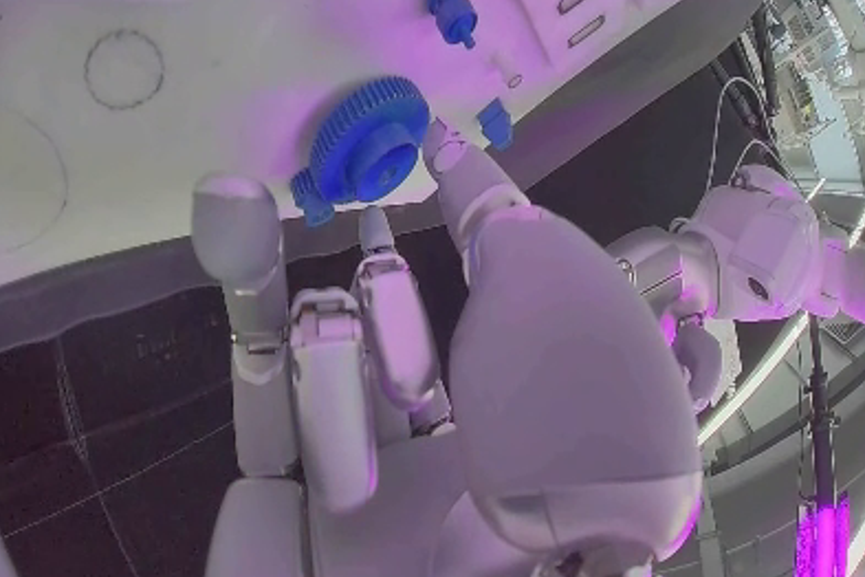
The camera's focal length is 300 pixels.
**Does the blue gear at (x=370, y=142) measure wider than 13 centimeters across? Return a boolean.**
false

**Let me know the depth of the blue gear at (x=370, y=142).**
About 4.6 inches from the camera.

